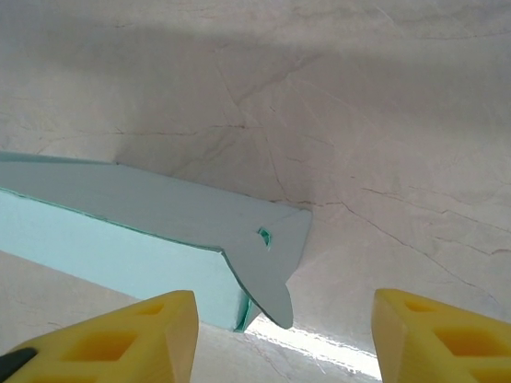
the paper box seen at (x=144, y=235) left-right relation to gripper - left
tool tip to the paper box along axis - 1.7 inches
